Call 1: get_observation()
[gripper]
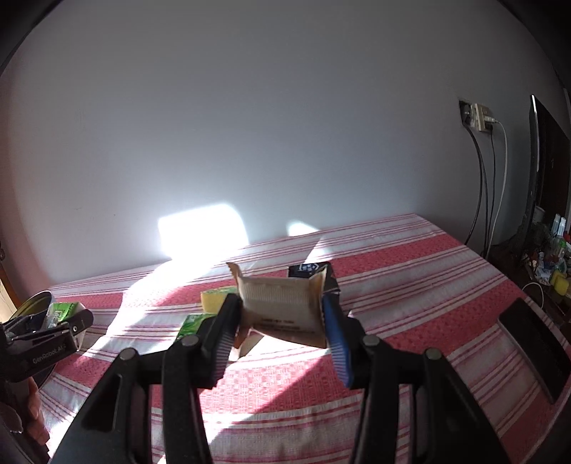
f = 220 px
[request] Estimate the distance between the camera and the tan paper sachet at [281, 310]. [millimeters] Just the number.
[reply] 107
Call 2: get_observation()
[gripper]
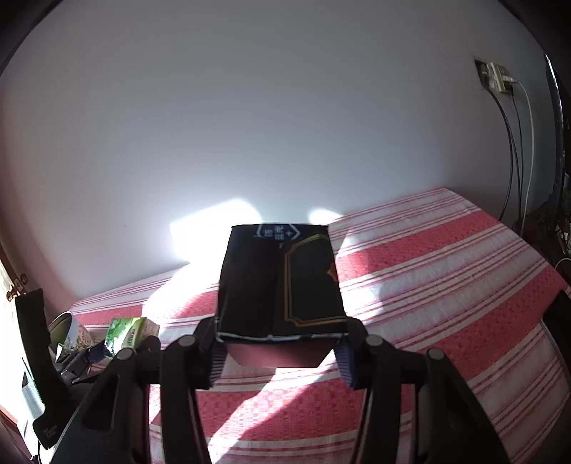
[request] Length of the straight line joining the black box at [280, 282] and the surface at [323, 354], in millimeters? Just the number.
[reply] 42
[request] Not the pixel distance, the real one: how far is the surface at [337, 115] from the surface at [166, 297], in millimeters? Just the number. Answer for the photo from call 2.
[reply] 447
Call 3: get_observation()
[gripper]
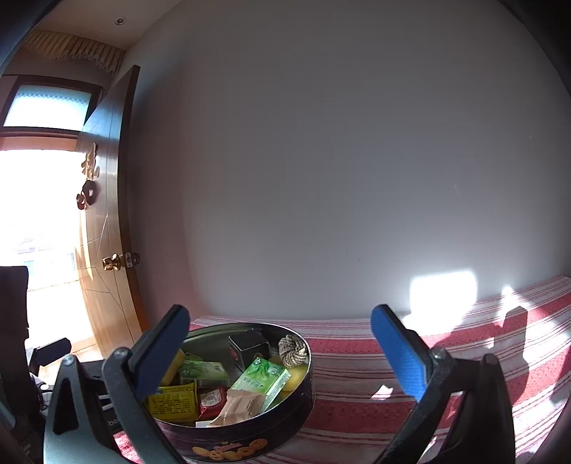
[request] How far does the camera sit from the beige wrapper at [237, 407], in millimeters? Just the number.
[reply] 183
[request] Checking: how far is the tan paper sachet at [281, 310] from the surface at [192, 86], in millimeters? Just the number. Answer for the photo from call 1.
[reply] 414
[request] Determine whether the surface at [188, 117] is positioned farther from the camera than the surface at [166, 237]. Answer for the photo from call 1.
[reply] no
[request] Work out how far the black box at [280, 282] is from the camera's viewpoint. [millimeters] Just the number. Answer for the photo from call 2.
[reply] 94
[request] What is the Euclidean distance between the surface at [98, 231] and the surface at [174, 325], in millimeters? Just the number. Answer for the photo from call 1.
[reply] 368
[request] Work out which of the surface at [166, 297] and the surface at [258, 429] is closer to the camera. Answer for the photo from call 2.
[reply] surface at [258, 429]
